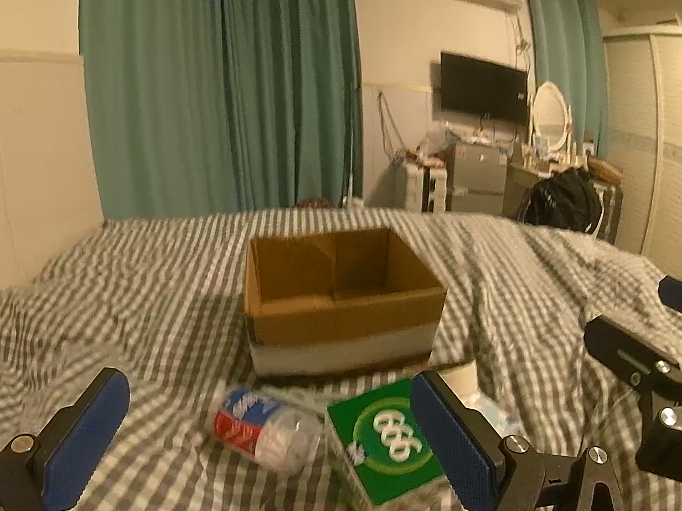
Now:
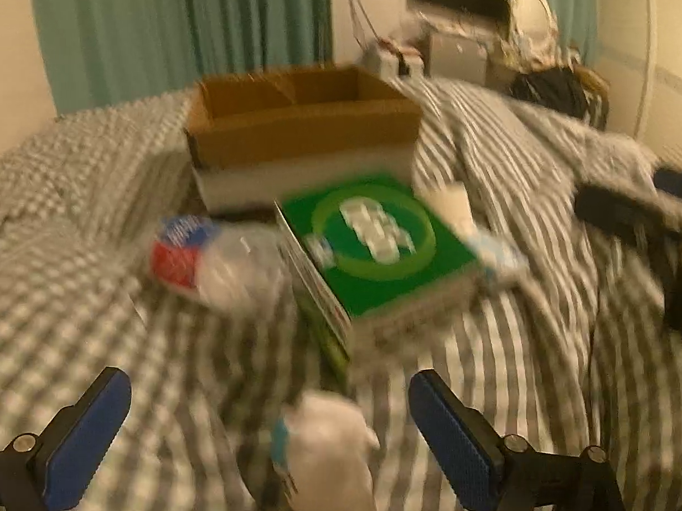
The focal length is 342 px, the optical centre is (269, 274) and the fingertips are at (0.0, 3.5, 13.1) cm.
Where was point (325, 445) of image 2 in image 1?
out of view
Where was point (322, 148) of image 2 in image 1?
[359, 332]
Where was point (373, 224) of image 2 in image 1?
[395, 431]
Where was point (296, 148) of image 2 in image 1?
[338, 332]
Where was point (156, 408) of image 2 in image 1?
out of view
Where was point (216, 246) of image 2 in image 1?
[272, 423]
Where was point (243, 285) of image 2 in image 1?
[291, 452]
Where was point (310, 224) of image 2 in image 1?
[351, 436]
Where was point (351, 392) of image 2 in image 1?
out of view
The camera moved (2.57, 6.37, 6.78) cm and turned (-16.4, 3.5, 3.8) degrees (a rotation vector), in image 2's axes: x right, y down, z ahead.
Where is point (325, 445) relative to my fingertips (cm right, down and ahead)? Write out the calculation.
Match in image 1: out of view, so can't triangulate
Estimated depth ≈ 12.6 cm
Right of the camera ≈ 2.3 cm
Down from the camera ≈ 7.0 cm
From the fingertips = (right, down, depth) − fingertips = (2.3, 7.0, 12.6) − (0.0, 3.5, 13.1) = (2.3, 3.5, -0.5) cm
Between the fingers? no
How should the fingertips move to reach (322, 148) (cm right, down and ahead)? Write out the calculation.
Match in image 1: (359, 332)
Lens distortion: too large to triangulate
Estimated depth ≈ 28.0 cm
Right of the camera ≈ 4.6 cm
Down from the camera ≈ -11.0 cm
From the fingertips = (right, down, depth) − fingertips = (4.6, -11.0, 28.0) − (0.0, 3.5, 13.1) = (4.6, -14.5, 14.9) cm
Between the fingers? no
